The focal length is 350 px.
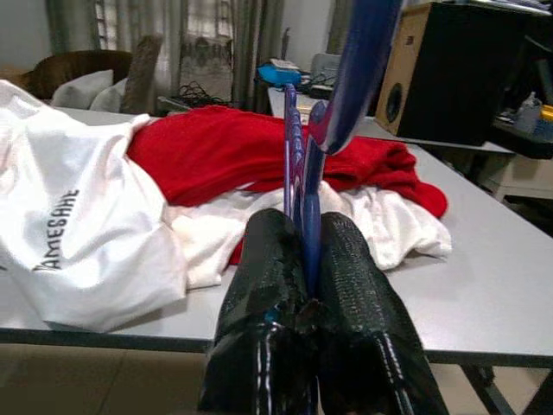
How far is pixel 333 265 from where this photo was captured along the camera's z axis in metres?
0.071

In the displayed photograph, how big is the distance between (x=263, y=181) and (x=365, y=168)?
11.1cm

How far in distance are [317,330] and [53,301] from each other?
0.832 feet

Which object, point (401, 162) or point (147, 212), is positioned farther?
point (401, 162)

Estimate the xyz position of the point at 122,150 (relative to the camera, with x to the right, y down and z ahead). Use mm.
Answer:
(-143, -52, 335)

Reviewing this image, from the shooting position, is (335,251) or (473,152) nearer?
(335,251)

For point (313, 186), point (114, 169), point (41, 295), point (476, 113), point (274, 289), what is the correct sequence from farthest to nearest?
point (476, 113)
point (114, 169)
point (41, 295)
point (313, 186)
point (274, 289)

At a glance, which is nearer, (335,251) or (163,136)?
(335,251)

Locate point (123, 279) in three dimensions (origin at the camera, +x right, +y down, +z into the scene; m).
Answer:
(-0.110, 0.054, 0.259)

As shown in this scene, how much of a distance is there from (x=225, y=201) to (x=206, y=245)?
5.6 cm

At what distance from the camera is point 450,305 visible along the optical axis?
35.5 cm

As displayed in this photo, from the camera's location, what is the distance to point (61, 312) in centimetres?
25.2

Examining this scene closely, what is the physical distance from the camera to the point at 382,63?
53mm

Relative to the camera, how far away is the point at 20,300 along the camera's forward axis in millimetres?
288

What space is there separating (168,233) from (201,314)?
0.247ft

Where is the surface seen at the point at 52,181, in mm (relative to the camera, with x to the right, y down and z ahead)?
(-192, -22, 308)

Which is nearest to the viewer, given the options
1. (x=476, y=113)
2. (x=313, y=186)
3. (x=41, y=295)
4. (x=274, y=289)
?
(x=274, y=289)

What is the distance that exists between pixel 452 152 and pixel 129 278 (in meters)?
1.039

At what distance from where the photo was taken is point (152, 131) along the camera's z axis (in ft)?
1.322

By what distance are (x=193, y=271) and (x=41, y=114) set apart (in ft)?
0.749

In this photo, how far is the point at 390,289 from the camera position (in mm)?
66

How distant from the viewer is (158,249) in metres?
0.276

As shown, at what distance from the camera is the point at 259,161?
0.375 meters
